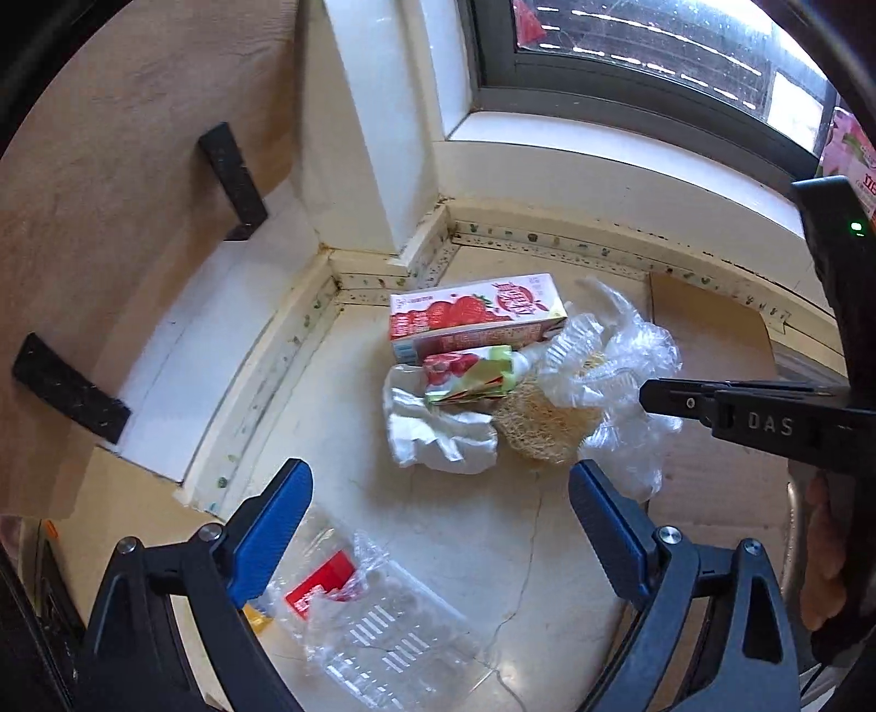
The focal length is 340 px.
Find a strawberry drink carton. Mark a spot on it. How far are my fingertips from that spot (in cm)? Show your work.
Where the fingertips would meet: pixel (435, 459), depth ≈ 13.1 cm
Strawberry drink carton: pixel (509, 310), depth ≈ 25.0 cm
Ahead = object depth − fingertip depth = 25.0 − 13.1 = 11.9 cm
Right of the fingertips ≈ 5.6 cm
Down from the fingertips ≈ -8.1 cm
Straight-line distance = √(ahead² + right² + down²) = √(11.9² + 5.6² + (-8.1)²) = 15.4 cm
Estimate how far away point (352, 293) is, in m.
0.33
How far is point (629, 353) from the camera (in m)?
0.21
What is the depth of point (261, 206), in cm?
17.5
